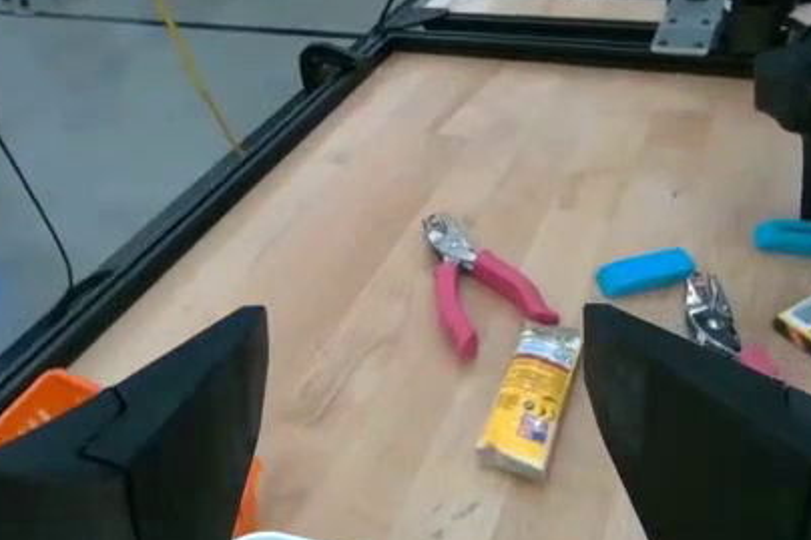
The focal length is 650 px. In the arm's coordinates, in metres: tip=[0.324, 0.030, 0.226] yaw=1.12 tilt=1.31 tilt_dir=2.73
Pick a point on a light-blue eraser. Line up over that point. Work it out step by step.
Light-blue eraser: pixel (661, 267)
Where the gripper would land: below the picture
Offset right in the picture ≈ 0.152 m
Offset up in the picture ≈ 0.237 m
Picture right, in the arm's axes = (cos(yaw), sin(yaw)) = (cos(1.12), sin(1.12)) = (0.436, 0.900)
Picture up, in the arm's axes = (-sin(yaw), cos(yaw)) = (-0.900, 0.436)
Move = offset right × picture right + offset up × picture up = 0.152 × (0.436, 0.900) + 0.237 × (-0.900, 0.436) = (-0.147, 0.240) m
New position = tip + move = (0.324, 0.030) + (-0.147, 0.240) = (0.177, 0.270) m
Length of the move = √((-0.147)² + 0.240²) = 0.281 m
Already lined up (within 0.02 m)? 0.281 ≥ 0.02, so no
